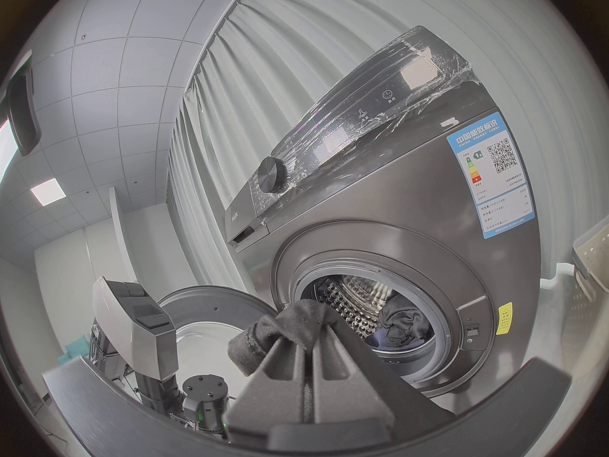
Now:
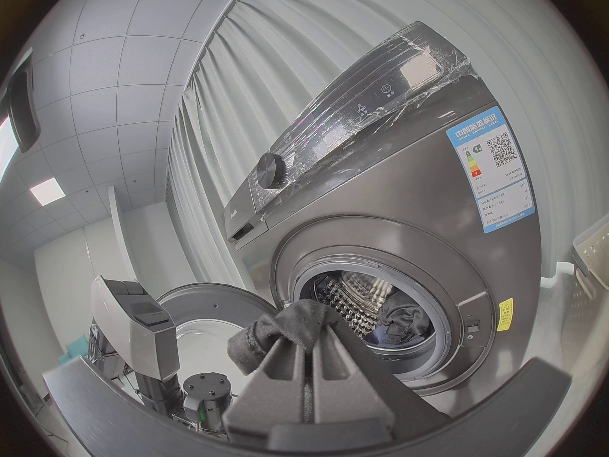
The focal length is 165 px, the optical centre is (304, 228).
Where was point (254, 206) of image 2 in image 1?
[255, 210]
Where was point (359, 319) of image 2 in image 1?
[359, 322]
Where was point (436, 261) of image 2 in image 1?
[436, 266]
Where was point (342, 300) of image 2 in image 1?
[343, 302]
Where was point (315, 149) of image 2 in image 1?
[316, 154]
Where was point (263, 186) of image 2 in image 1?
[264, 190]
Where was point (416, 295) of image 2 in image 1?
[416, 299]
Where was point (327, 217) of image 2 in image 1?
[328, 221]
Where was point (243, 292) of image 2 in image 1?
[244, 295]
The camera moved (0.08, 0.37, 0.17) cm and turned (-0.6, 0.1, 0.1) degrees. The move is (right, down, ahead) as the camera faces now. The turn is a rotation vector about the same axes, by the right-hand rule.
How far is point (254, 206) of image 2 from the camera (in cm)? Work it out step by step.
Same point in image 1: (255, 210)
Lens distortion: small
Corrected for the turn = (255, 210) rotated by (0.6, -0.1, -0.1) degrees = (255, 208)
Disparity in y = 208 - 206 = 2 px, too small to triangulate
Depth ~ 32.0 cm
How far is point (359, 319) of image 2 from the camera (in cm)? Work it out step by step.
Same point in image 1: (359, 322)
Lens distortion: too large to triangulate
Depth ~ 57.2 cm
